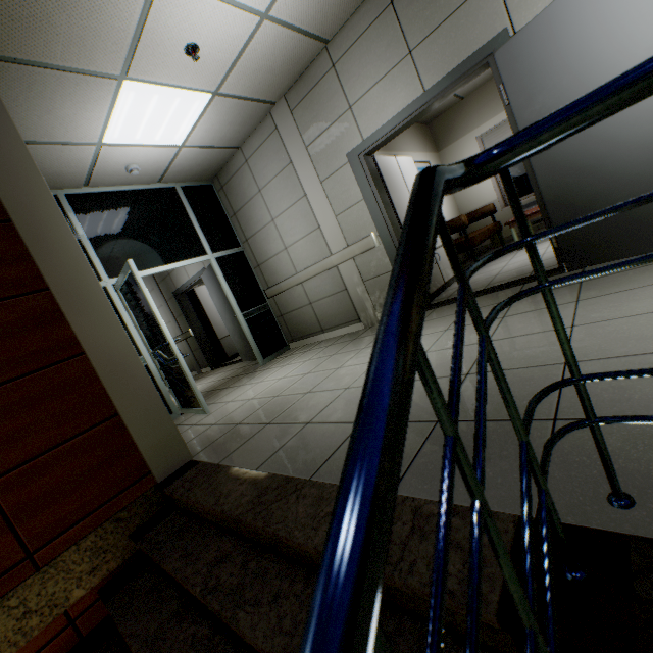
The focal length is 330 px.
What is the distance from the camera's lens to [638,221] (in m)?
2.54

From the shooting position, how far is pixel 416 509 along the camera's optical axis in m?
1.15

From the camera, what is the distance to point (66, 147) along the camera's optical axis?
11.5 feet

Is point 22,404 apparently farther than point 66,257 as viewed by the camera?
No

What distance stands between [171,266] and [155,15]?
2977 millimetres

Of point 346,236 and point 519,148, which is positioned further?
point 346,236

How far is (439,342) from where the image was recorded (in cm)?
279

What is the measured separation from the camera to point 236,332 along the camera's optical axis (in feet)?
21.7

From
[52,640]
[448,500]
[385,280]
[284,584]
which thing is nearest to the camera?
[448,500]

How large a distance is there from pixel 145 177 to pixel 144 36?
7.62ft

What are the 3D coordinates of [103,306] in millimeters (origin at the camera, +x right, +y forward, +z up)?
(-1679, 2459, 150)

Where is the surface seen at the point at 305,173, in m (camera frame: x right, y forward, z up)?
(-0.29, 4.51, 2.11)

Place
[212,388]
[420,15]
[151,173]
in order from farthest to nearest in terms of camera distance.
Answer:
1. [212,388]
2. [151,173]
3. [420,15]

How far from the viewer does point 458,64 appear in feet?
10.0

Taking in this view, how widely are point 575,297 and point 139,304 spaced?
4461 millimetres

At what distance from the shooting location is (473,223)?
805cm

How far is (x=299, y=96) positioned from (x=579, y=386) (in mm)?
4654

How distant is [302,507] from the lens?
1437 millimetres

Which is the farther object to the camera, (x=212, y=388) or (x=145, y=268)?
(x=212, y=388)

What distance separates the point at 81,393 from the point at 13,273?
35.5 inches

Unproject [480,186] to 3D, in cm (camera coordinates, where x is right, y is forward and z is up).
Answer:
(361, 768, 330)

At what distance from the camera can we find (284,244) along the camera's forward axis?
528 centimetres

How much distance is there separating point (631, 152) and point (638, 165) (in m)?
0.11
